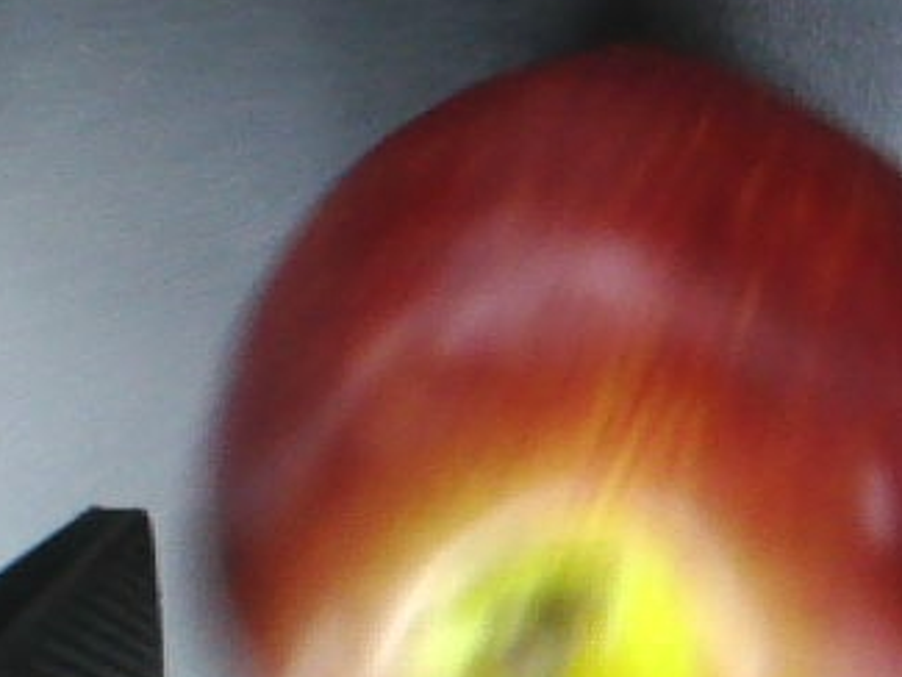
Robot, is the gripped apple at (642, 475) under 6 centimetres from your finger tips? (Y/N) Y
